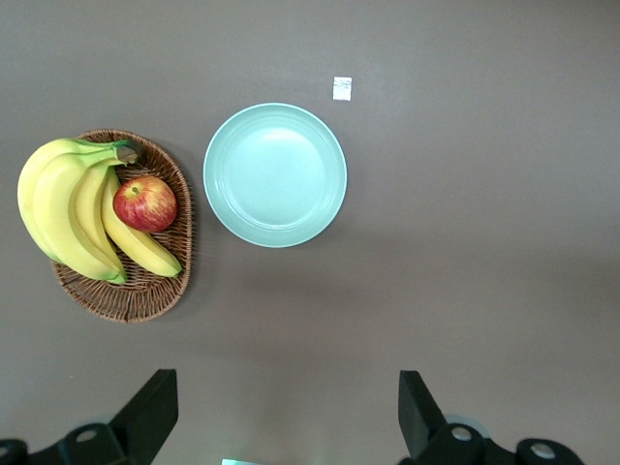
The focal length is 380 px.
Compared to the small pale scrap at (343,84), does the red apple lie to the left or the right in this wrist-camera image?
left
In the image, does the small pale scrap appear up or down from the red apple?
up
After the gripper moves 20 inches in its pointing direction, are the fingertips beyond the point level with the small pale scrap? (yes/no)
yes
